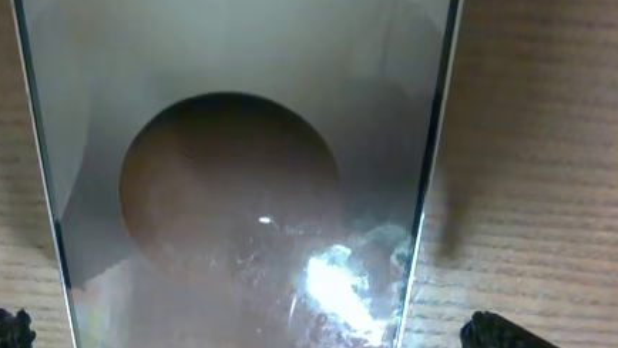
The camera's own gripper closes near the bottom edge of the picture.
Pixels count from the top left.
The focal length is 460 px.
I'd like to know the vertical offset, gripper frame, from my fingers' line to the phone near column 237, row 44.
up: 0.056 metres
